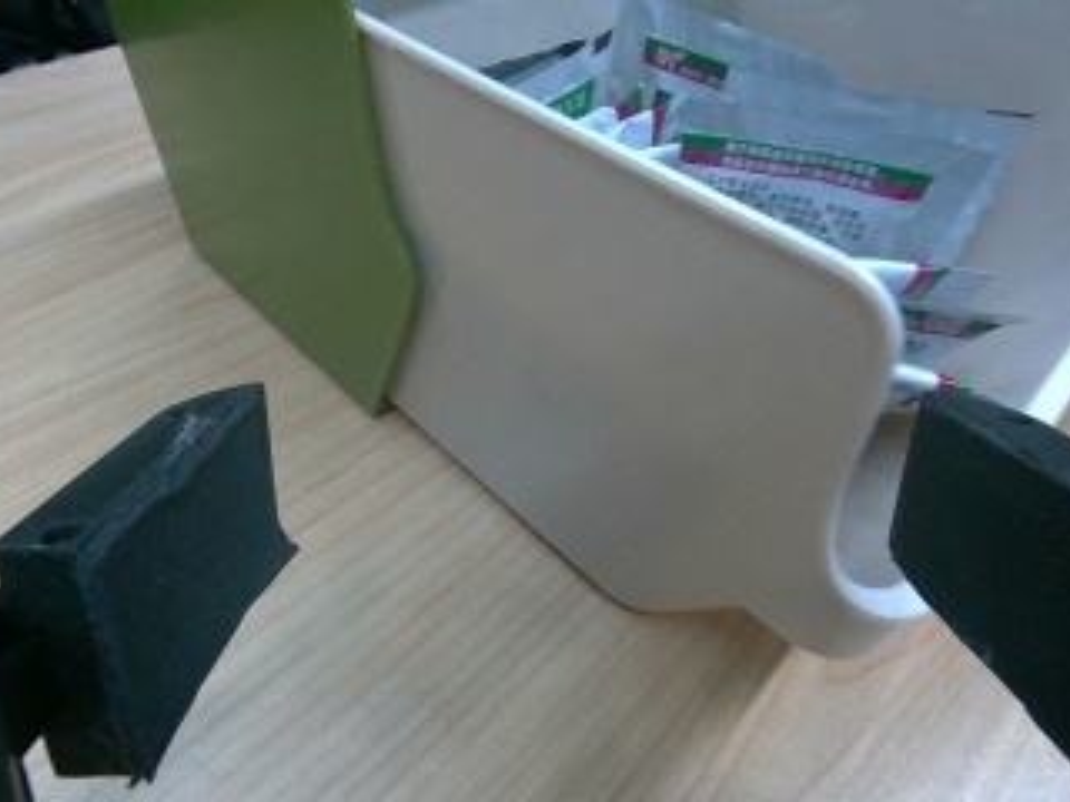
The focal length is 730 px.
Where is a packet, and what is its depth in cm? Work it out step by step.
Position in the image: (884, 192)
Opposite edges: (680, 158), (980, 213)
Size in pixels = sqrt((980 - 680)**2 + (213 - 158)**2) = 305 px
Physical size ~ 7.1 cm
Distance from the camera = focal length * physical size / size in pixels = 730 * 7.1 / 305 = 17.0 cm
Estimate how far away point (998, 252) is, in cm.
17.8
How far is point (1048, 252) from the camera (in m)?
0.172
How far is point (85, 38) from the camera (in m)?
0.867
